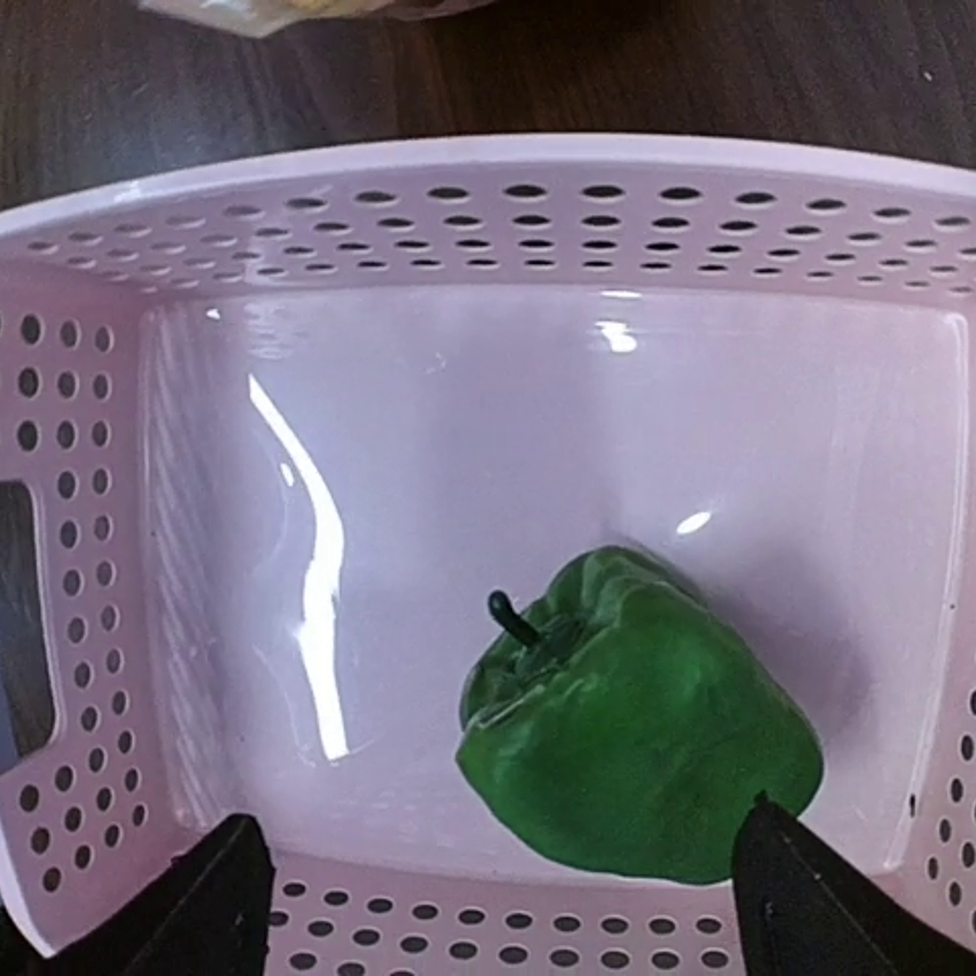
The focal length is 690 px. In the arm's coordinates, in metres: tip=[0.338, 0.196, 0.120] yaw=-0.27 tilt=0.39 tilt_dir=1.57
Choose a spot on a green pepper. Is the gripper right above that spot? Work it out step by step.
Green pepper: pixel (627, 726)
Spot straight below the gripper: (522, 745)
Gap right in the image ≈ 0.021 m
Gap up in the image ≈ 0.003 m
Image right, in the arm's axes = (cos(yaw), sin(yaw)) = (cos(-0.27), sin(-0.27)) = (0.964, -0.267)
Image up, in the arm's axes = (-sin(yaw), cos(yaw)) = (0.267, 0.964)
Move = gap right × image right + gap up × image up = 0.021 × (0.964, -0.267) + 0.003 × (0.267, 0.964) = (0.021, -0.003) m
Goal = tip + move = (0.338, 0.196) + (0.021, -0.003) = (0.359, 0.193) m
Distance to move = √(0.021² + (-0.003)²) = 0.021 m
Lined up (within 0.02 m)? 0.021 ≥ 0.02, so no
